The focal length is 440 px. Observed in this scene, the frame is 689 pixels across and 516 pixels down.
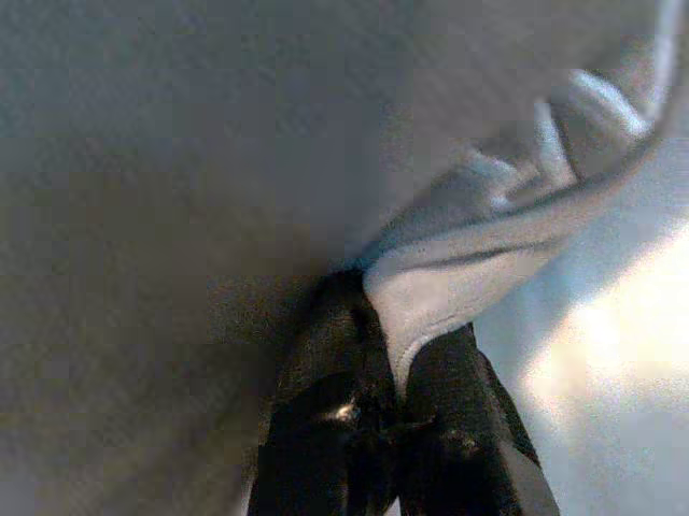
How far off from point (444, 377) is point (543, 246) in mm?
29

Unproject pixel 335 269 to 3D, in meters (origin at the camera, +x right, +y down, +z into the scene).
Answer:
(-0.002, 0.002, 0.078)

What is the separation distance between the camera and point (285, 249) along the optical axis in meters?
0.075

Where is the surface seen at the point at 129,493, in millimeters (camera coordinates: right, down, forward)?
(-38, 42, 79)

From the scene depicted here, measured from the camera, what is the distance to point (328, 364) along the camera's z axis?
0.064m

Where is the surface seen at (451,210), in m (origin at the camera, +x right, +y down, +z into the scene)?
(0.018, -0.008, 0.074)

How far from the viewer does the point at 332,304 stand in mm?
71

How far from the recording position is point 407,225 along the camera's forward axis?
0.075 meters

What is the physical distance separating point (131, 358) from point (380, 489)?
44 millimetres

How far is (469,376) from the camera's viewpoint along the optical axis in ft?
0.206

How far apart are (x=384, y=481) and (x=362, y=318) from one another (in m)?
0.023

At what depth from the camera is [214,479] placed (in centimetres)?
8.4

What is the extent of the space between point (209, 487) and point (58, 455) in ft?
0.088

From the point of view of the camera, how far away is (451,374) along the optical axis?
0.209 feet

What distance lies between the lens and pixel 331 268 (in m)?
0.078

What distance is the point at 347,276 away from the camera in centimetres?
7.6
